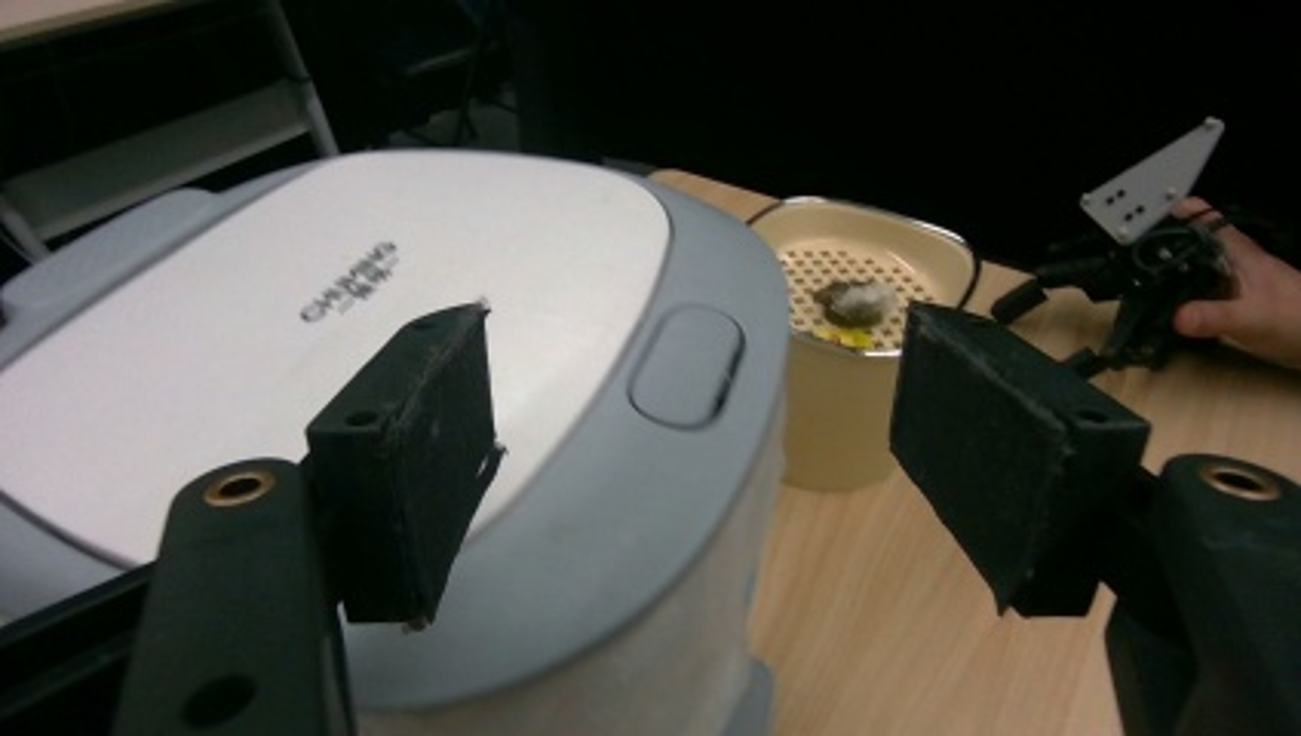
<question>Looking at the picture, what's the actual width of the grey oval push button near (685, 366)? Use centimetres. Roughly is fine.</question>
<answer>Roughly 2 cm</answer>
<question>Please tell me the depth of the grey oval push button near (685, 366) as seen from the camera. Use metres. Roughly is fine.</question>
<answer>Roughly 0.16 m</answer>
